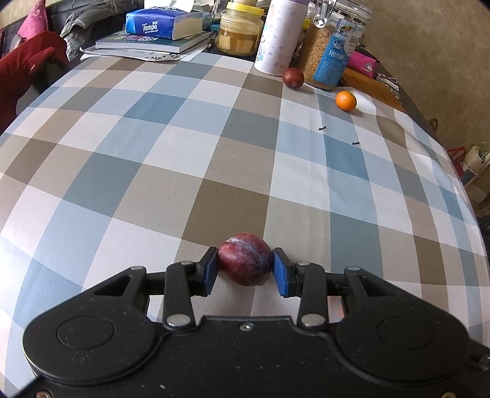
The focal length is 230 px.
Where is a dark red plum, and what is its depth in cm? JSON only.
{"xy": [245, 263], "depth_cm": 13.3}
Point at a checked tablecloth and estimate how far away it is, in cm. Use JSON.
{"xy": [214, 159], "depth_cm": 22.3}
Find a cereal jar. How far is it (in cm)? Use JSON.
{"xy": [331, 51], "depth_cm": 31.1}
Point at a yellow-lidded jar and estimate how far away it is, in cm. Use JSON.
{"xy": [241, 36], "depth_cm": 35.9}
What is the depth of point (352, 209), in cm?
22.4
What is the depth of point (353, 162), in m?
0.27
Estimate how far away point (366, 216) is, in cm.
22.3
